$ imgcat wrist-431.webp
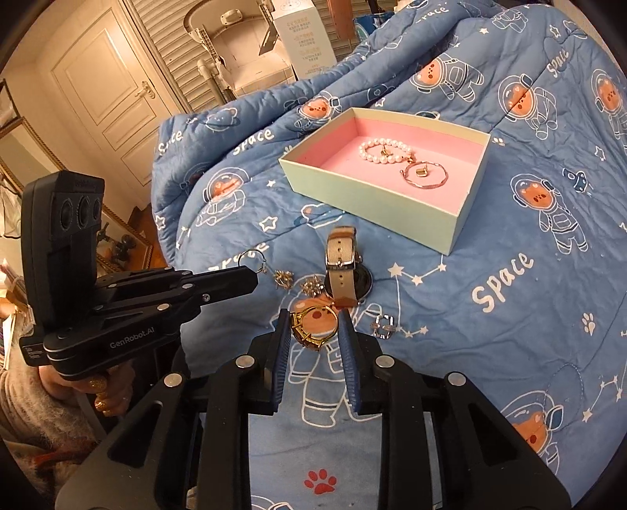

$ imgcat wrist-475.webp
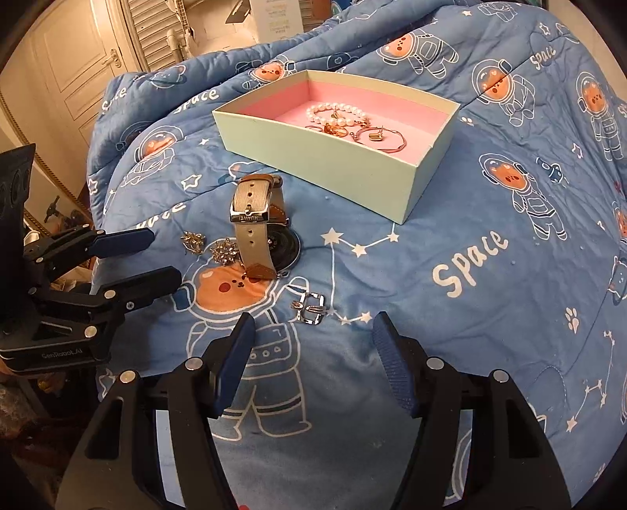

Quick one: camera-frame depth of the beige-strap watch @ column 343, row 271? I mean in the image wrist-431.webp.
Roughly 15.6 cm from the viewpoint.

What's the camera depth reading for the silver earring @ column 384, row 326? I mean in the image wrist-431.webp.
Roughly 16.6 cm.

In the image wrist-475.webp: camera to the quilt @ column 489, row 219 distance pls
Depth: 14.7 cm.

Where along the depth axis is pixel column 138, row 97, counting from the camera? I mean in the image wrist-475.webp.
Looks like 22.6 cm.

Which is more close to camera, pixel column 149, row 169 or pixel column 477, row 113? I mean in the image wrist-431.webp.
Pixel column 477, row 113.

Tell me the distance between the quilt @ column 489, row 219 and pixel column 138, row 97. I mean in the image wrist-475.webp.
About 44.6 cm.

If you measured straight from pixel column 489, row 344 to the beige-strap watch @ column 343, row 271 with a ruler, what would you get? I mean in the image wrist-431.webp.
It's about 12.1 cm.

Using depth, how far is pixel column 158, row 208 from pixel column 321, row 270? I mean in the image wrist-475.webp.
I get 16.0 cm.

